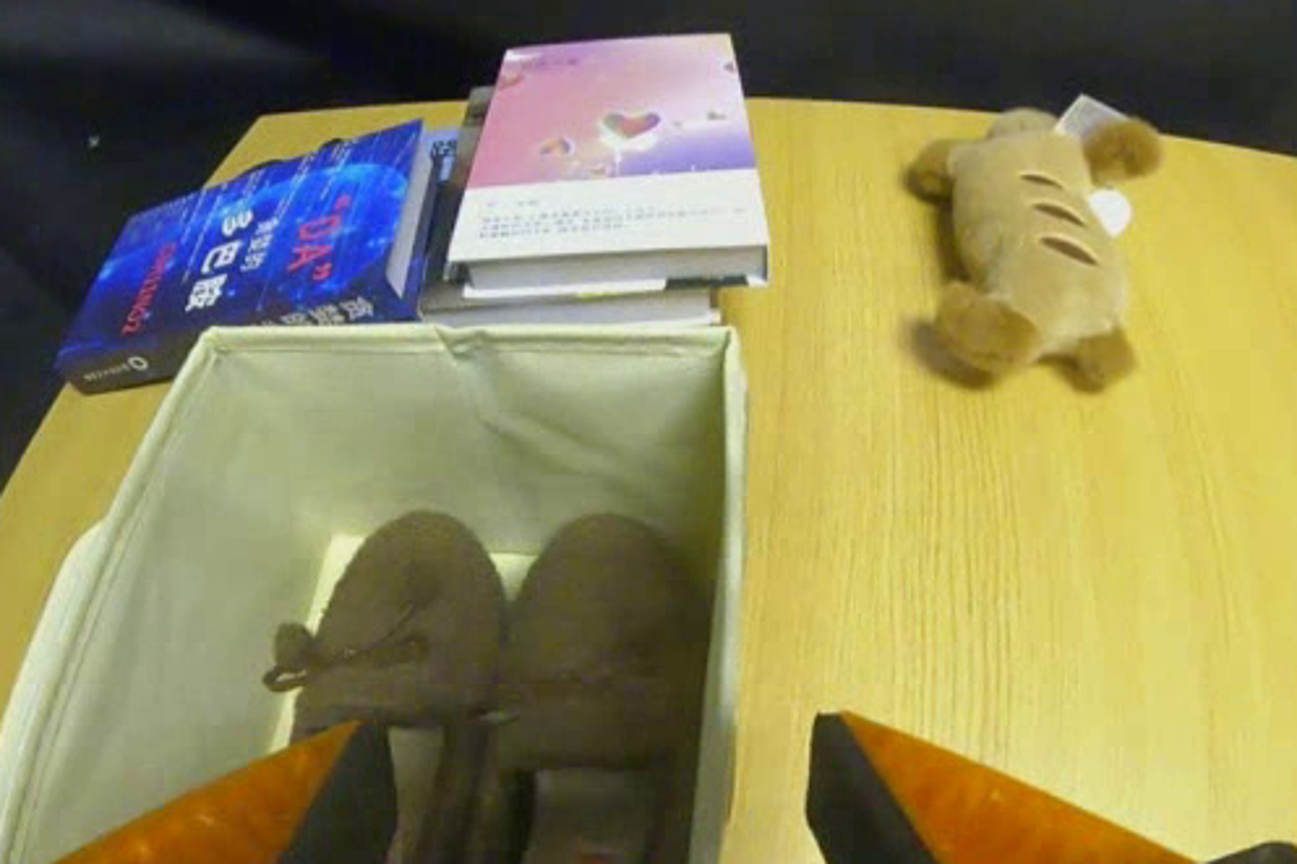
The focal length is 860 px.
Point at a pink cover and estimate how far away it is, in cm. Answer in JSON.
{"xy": [609, 163], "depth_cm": 44.4}
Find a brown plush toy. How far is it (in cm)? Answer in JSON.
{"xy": [1034, 244], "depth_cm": 41.7}
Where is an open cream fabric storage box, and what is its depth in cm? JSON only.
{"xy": [163, 583], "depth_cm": 25.8}
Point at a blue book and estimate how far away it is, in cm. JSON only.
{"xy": [257, 244], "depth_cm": 52.3}
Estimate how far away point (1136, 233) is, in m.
0.510
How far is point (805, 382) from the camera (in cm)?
45.8
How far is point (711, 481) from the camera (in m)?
0.305
